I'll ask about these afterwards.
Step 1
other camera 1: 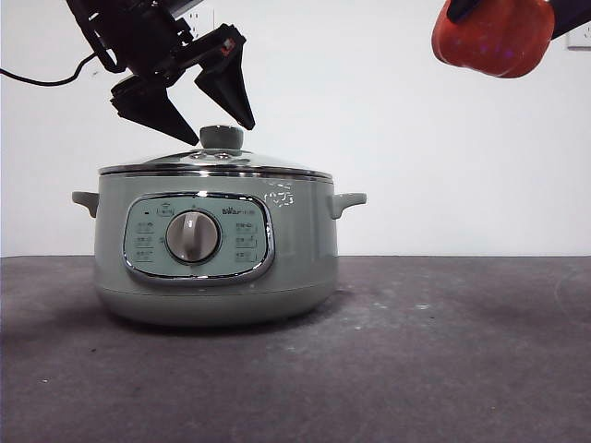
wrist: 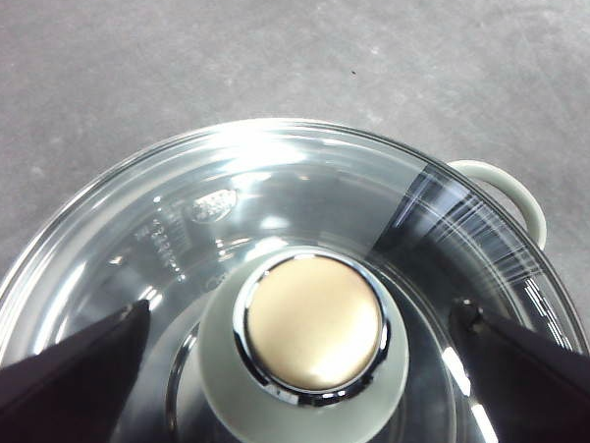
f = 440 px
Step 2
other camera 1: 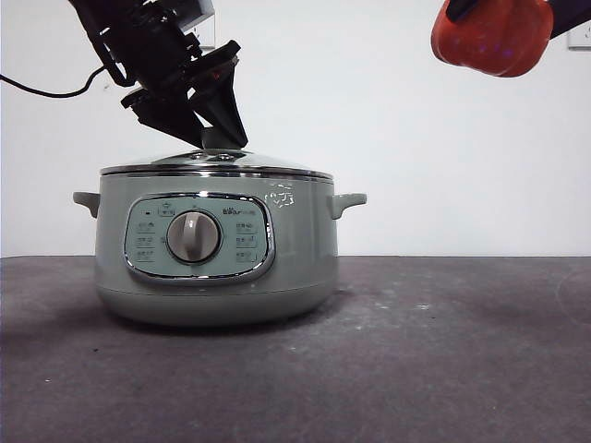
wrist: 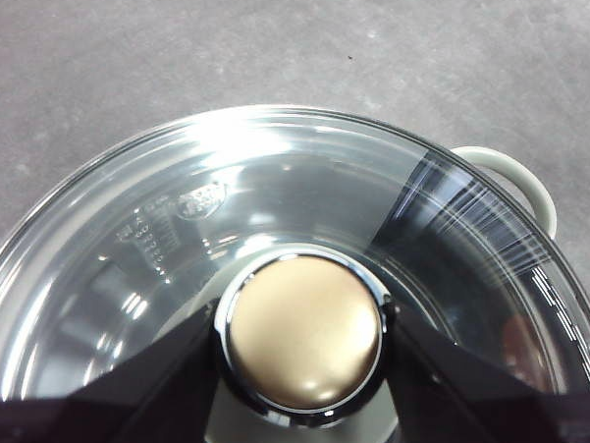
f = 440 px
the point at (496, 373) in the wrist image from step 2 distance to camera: 0.09m
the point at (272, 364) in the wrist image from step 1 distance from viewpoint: 0.13m
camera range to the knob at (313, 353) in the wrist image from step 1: 0.13m
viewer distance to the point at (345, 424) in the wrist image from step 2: 0.12m
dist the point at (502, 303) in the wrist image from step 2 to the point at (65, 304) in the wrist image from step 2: 0.18m
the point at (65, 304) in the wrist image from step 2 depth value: 0.18m
